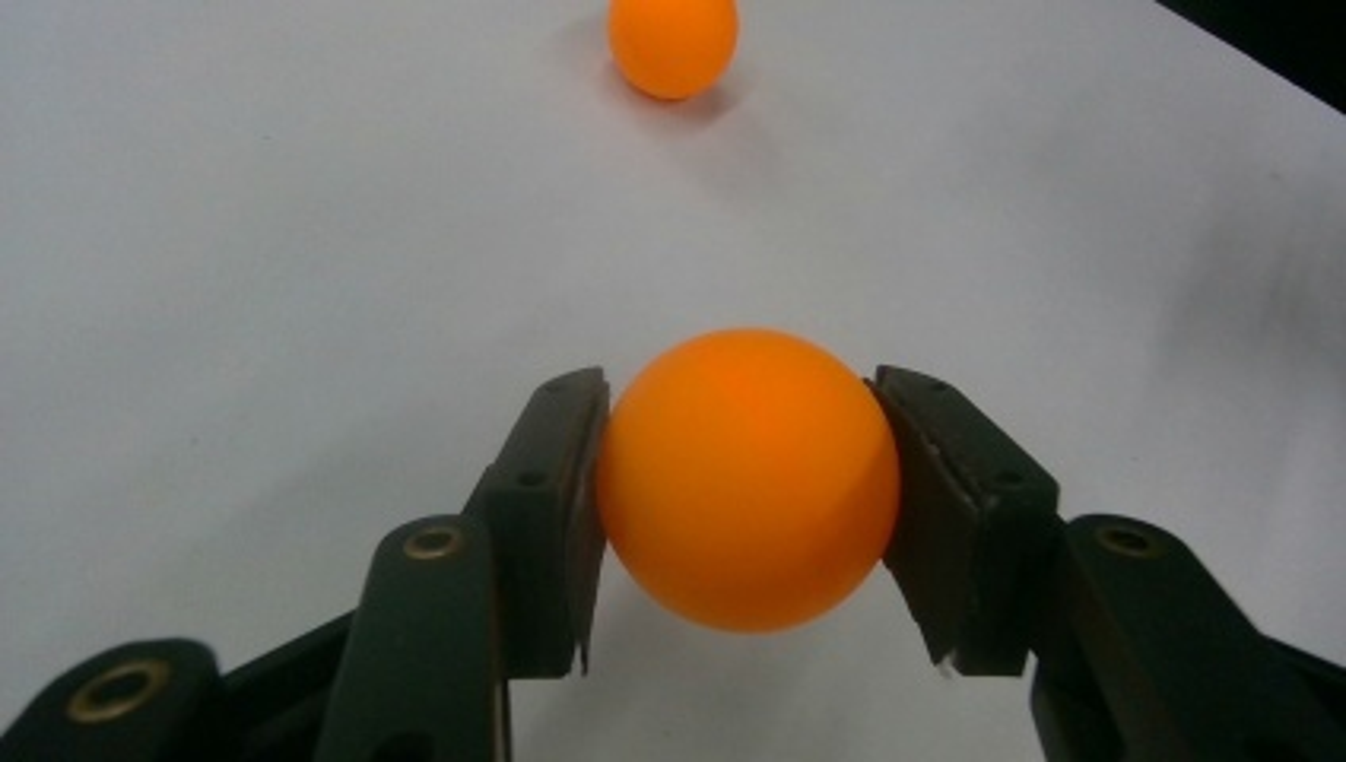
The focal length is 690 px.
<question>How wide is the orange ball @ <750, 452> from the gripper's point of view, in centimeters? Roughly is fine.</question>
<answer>3</answer>
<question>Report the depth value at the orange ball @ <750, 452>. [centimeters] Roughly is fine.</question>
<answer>7</answer>
